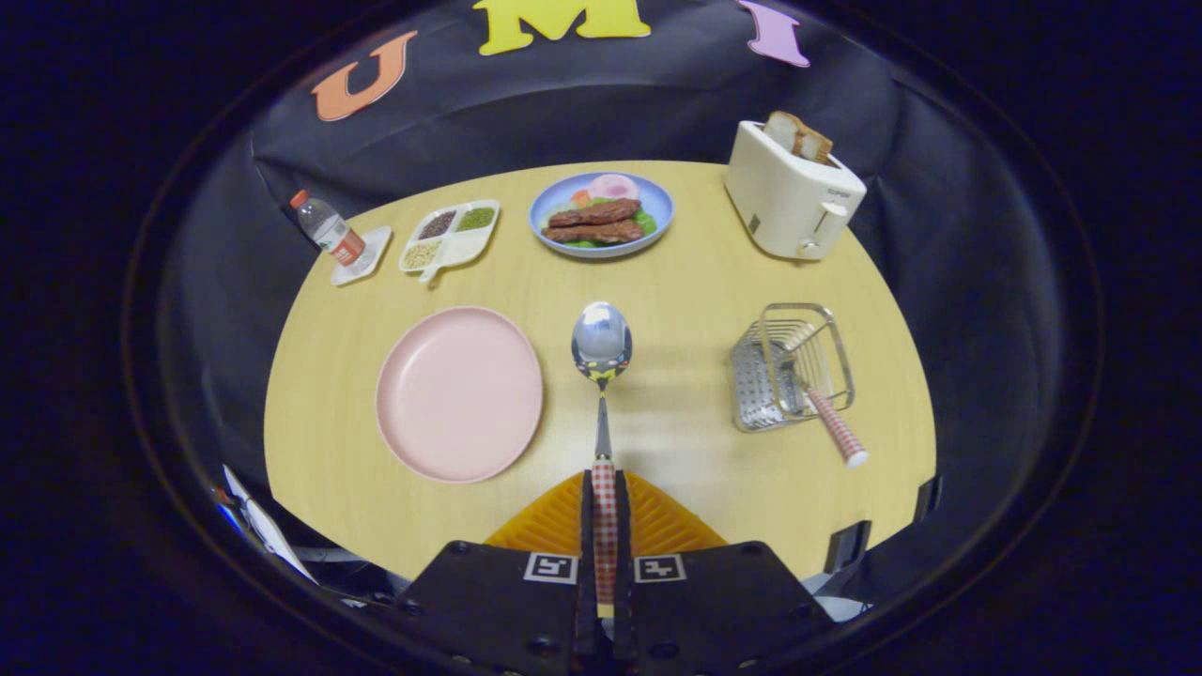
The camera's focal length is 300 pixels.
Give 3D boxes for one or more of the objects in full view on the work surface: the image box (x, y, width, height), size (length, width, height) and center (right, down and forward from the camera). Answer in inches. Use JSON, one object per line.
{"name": "pink plate", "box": [376, 307, 167, 177], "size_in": [8.7, 8.2, 0.8], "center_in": [-6.5, 2.7, 11.7]}

